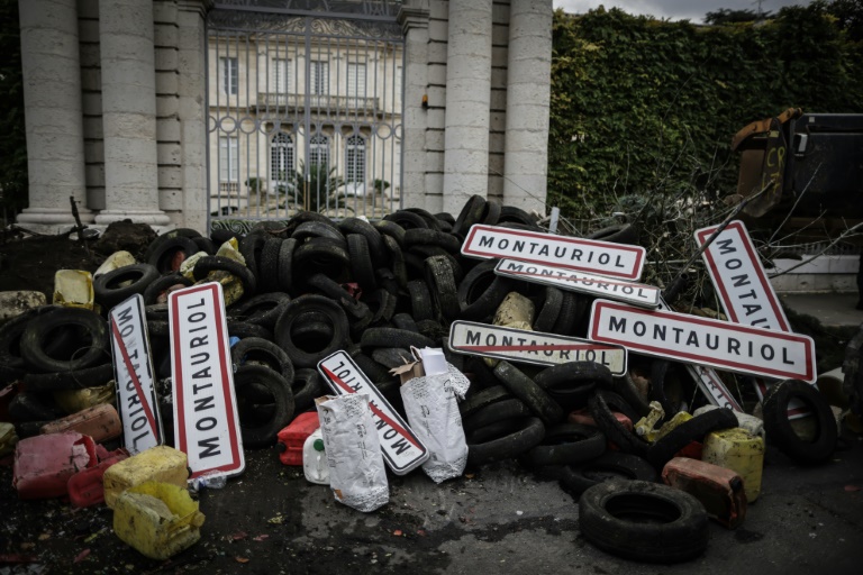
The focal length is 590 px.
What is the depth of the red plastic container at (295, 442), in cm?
370.7
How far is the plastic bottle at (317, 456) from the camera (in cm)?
351.4
